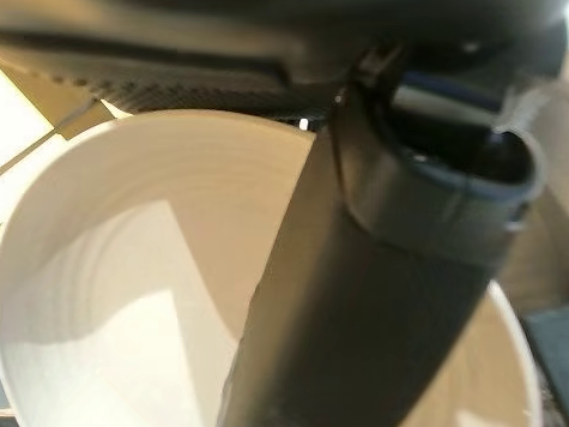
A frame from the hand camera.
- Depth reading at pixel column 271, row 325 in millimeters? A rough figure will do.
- Around 66 mm.
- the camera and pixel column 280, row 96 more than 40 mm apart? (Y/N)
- Y.
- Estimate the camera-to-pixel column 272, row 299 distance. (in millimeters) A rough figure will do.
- Around 67 mm.
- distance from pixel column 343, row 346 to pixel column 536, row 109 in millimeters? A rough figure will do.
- Around 49 mm.
